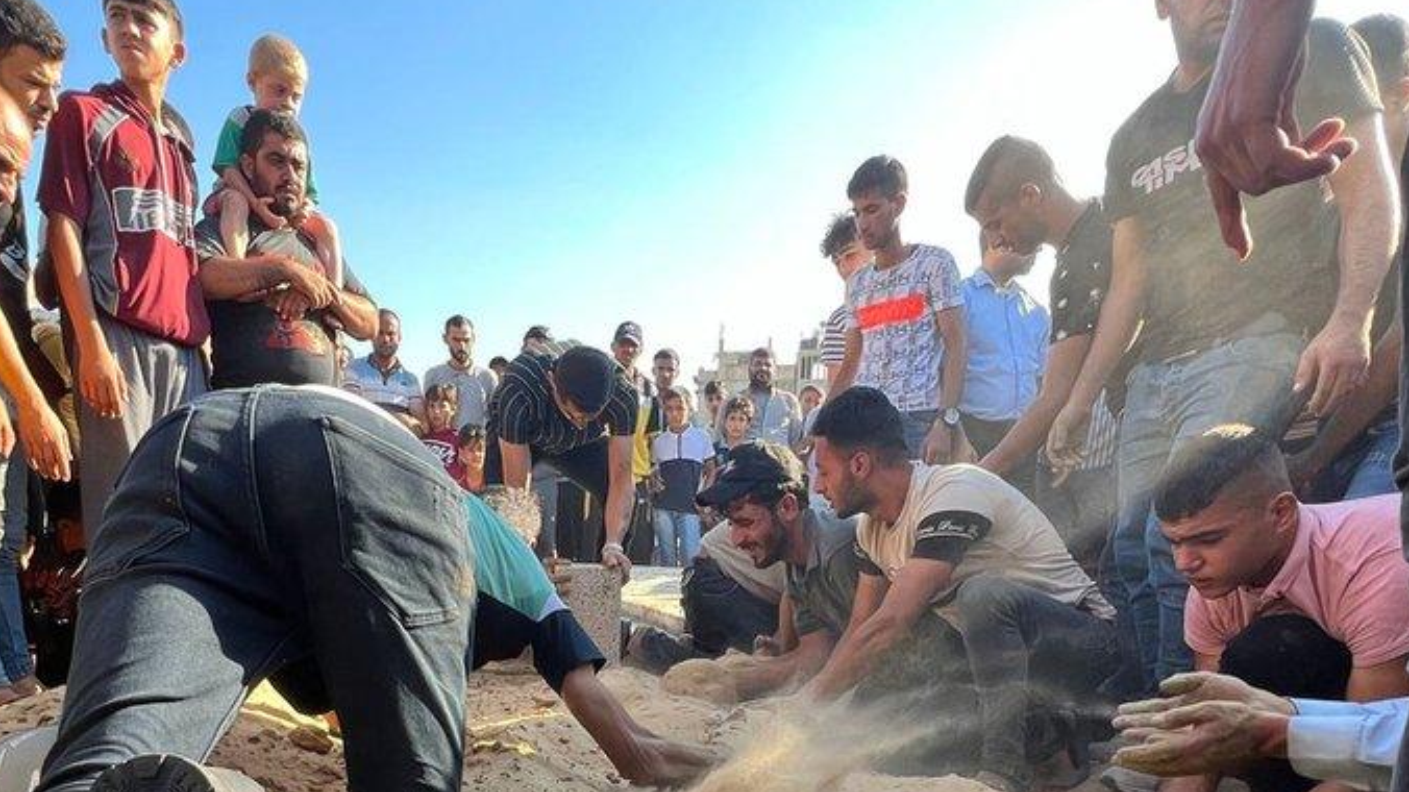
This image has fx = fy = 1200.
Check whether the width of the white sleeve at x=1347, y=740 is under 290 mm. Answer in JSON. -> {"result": true}
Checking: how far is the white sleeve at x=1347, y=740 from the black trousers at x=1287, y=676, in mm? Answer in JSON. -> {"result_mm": 428}
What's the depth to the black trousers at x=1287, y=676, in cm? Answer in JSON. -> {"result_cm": 197.3}
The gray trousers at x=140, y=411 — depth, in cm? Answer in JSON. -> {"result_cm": 262.4}
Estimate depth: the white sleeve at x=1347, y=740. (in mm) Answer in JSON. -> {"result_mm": 1569}
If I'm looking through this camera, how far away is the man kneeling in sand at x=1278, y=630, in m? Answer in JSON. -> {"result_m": 1.994}
